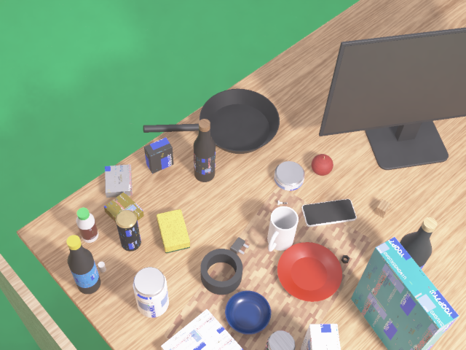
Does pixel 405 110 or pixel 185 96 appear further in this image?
pixel 185 96

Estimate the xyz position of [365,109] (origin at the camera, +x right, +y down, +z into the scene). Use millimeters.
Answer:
(362, -177, 1713)

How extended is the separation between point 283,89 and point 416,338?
919 millimetres

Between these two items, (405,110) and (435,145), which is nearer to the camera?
(405,110)

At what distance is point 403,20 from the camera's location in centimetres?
220.7

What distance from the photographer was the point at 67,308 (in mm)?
2334

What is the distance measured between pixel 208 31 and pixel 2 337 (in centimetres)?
174.1

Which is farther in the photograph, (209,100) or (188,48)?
(188,48)

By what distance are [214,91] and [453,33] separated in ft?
5.11

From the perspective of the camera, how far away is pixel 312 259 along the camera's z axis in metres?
1.67

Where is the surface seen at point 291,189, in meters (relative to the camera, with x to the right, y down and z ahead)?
(0.166, 0.040, 1.782)

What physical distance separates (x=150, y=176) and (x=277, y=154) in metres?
0.38

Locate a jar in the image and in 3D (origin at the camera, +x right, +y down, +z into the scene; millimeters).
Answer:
[151, 292], at (-190, 271, 1460)

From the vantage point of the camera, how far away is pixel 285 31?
3.20 m

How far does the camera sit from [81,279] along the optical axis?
1.52 m

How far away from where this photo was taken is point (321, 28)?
85.51 inches

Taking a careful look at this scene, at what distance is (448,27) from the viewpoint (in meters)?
2.20

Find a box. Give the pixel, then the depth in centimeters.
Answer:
(159, 155), 175.7 centimeters

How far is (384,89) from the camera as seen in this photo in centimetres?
165.4
